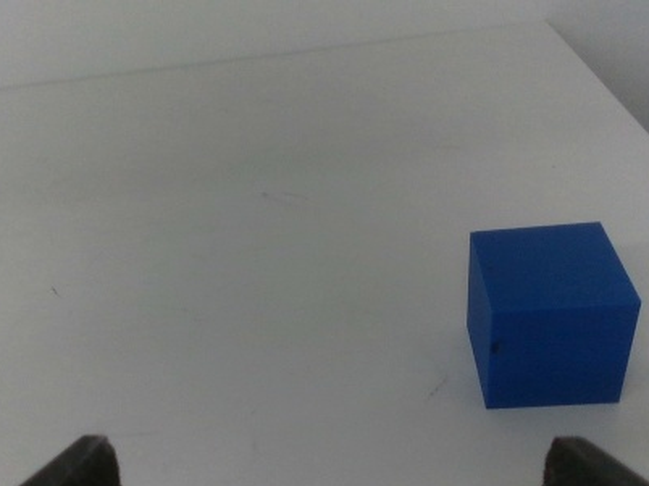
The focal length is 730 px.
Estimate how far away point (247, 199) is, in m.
0.433
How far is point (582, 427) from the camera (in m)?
0.278
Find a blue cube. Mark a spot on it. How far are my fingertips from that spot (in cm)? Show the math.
Where the fingertips would meet: at (333, 483), depth: about 11.9 cm
Blue cube: at (552, 293), depth: about 26.2 cm
Ahead = object depth - fingertip depth = 26.2 - 11.9 = 14.3 cm
Right of the fingertips: about 8.6 cm
Down from the fingertips: about -3.0 cm
Straight-line distance = sqrt(ahead^2 + right^2 + down^2) = sqrt(14.3^2 + 8.6^2 + (-3.0)^2) = 17.0 cm
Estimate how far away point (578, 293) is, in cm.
26.0
